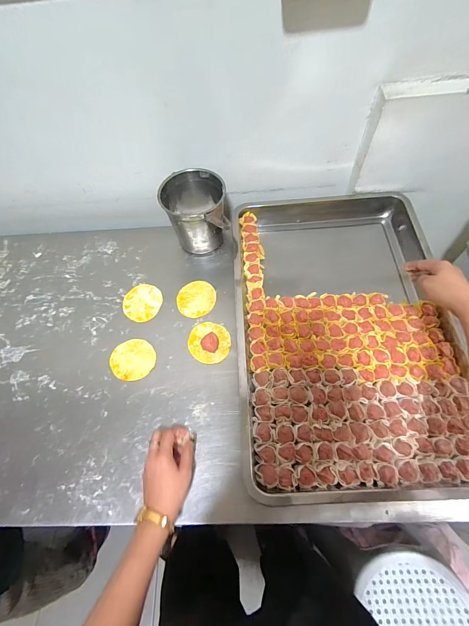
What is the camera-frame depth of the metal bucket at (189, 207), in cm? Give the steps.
Opposite edges: (194, 168), (194, 255)
Actual span across the line of sight ≈ 19.1 cm
Span in pixels = 255 − 168 = 87 px
Focal length ≈ 310 px
Distance = focal length × actual span / span in pixels = 310 × 19.1 / 87 = 68.1 cm
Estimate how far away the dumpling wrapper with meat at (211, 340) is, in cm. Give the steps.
Opposite edges: (187, 343), (231, 343)
Actual span across the line of sight ≈ 8.5 cm
Span in pixels = 231 − 187 = 44 px
Distance = focal length × actual span / span in pixels = 310 × 8.5 / 44 = 59.9 cm
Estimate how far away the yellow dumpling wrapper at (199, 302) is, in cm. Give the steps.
Opposite edges: (176, 299), (216, 299)
Actual span across the line of sight ≈ 8.6 cm
Span in pixels = 216 − 176 = 40 px
Distance = focal length × actual span / span in pixels = 310 × 8.6 / 40 = 66.7 cm
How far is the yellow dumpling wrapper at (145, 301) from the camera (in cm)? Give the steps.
Opposite edges: (122, 303), (162, 302)
Actual span across the line of sight ≈ 8.6 cm
Span in pixels = √((162 − 122)² + (303 − 302)²) = 40 px
Distance = focal length × actual span / span in pixels = 310 × 8.6 / 40 = 66.7 cm
